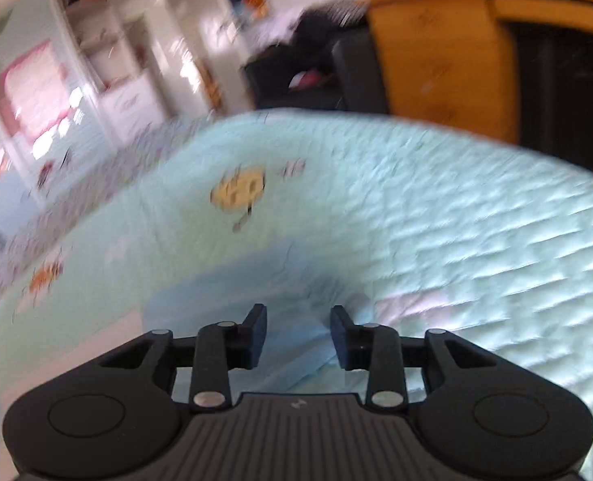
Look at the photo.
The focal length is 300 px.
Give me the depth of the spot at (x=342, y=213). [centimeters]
21.5 cm.
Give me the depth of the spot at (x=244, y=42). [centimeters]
195.4 cm.
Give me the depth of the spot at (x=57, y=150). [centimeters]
152.6 cm.
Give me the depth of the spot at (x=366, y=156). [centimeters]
27.2 cm.
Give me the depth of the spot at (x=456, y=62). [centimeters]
71.0 cm.
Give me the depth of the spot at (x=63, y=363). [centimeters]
18.1 cm.
